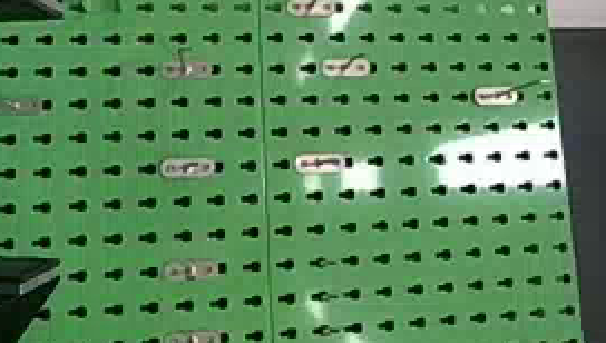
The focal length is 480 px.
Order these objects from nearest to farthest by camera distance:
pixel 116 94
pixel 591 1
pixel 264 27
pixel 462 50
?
pixel 116 94
pixel 264 27
pixel 462 50
pixel 591 1

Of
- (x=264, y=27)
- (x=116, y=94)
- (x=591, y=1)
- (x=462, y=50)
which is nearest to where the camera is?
(x=116, y=94)

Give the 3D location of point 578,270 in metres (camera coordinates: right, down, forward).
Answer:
(0.565, 0.202, 1.047)

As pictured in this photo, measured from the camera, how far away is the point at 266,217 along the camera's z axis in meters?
0.819

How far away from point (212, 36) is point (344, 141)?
0.297 m

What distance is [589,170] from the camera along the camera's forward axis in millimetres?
1058

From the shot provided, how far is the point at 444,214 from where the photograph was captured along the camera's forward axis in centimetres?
87.6

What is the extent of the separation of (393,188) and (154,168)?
1.358ft

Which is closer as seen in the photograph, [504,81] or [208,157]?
[208,157]

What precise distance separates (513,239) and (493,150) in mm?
163

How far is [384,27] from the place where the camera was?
872 millimetres

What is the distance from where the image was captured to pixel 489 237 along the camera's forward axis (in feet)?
2.917

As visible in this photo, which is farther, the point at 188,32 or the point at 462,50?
the point at 462,50

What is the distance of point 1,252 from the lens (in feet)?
2.434

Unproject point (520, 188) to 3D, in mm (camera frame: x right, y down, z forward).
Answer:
(393, 29, 907)

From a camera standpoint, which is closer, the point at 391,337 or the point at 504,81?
the point at 391,337

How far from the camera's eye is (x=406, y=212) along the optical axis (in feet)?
2.834

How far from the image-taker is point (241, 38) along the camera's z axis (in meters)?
0.836

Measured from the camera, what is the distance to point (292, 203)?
2.716 ft

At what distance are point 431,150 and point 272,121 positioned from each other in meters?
0.288

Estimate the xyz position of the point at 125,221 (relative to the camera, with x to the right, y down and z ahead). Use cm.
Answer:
(-29.1, 8.2, 77.7)

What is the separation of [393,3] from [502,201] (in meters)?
0.410

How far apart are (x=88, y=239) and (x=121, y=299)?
0.111 m
